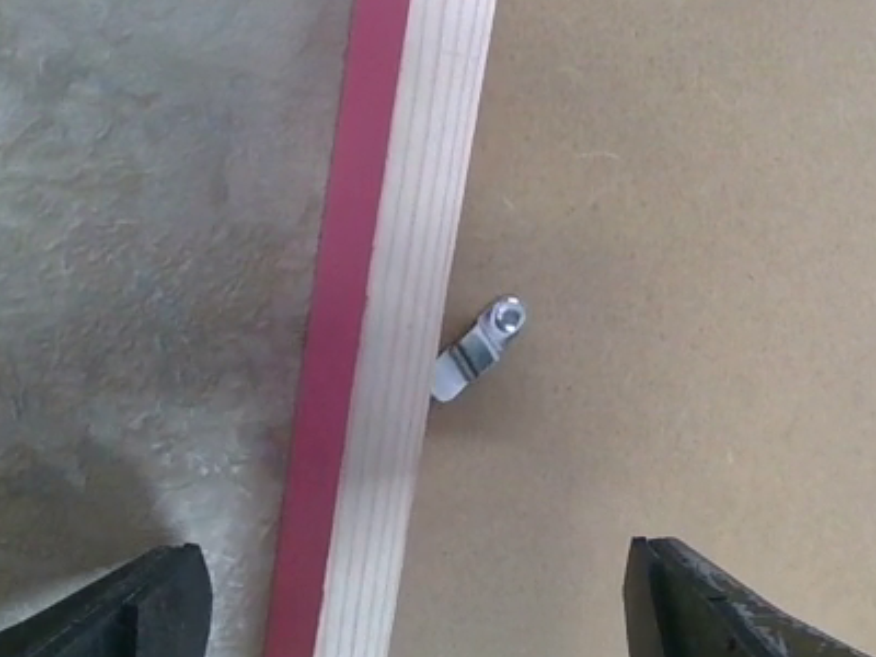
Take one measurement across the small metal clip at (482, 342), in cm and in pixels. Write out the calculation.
Real span ≈ 2.3 cm
Opposite edges: (432, 393), (522, 304)
Span in the image = sqrt((522 - 432)^2 + (393 - 304)^2) = 127 px
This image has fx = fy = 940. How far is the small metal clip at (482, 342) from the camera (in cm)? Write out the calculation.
Distance = focal length * real span / span in the image = 940 * 2.3 / 127 = 17.0 cm
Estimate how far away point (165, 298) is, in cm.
14.6
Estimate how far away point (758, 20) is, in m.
0.191
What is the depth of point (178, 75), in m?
0.139
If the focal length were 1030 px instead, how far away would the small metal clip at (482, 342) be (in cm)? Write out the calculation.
Distance = focal length * real span / span in the image = 1030 * 2.3 / 127 = 18.7 cm
